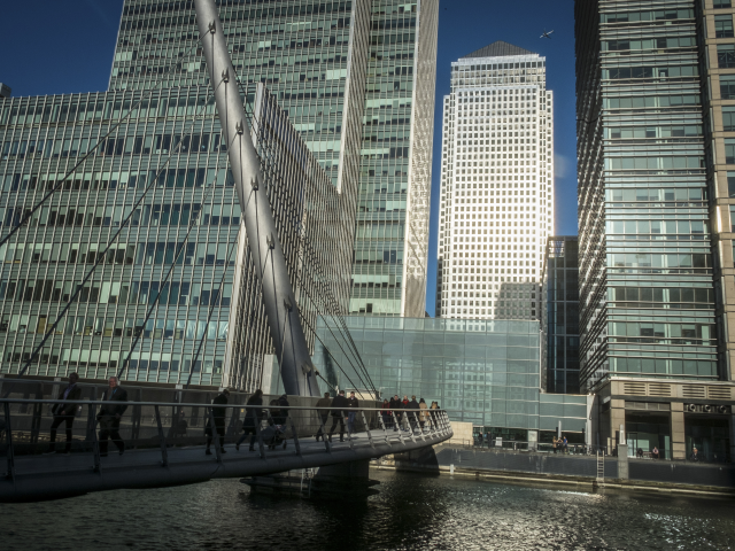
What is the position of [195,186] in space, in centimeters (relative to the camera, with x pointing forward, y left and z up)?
(6221, 1587, 822)

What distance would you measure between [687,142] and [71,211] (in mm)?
57452

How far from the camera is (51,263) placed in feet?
207

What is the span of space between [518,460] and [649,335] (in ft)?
75.9

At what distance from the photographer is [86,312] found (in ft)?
200

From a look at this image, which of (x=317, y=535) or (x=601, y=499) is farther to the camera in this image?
(x=601, y=499)

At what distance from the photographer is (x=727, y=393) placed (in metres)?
51.5

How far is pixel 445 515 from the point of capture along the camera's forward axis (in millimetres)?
23679

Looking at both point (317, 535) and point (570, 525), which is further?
point (570, 525)

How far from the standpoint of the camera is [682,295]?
2271 inches

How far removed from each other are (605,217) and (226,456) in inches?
2155

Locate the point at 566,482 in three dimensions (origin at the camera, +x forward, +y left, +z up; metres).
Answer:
(39.41, -11.64, -12.11)

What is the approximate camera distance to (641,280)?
59.1 metres

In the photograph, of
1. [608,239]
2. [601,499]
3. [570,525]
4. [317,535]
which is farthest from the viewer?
[608,239]

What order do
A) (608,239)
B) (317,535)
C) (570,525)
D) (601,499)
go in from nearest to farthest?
1. (317,535)
2. (570,525)
3. (601,499)
4. (608,239)

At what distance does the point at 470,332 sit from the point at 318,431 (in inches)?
1607

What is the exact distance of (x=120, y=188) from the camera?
64.0 m

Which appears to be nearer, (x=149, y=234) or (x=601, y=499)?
(x=601, y=499)

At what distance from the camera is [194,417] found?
12734 mm

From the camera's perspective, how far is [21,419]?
11048 millimetres

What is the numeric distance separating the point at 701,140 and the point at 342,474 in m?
49.2

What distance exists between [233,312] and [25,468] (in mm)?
49712

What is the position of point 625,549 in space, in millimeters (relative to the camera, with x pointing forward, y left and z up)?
(19707, -7532, -8003)
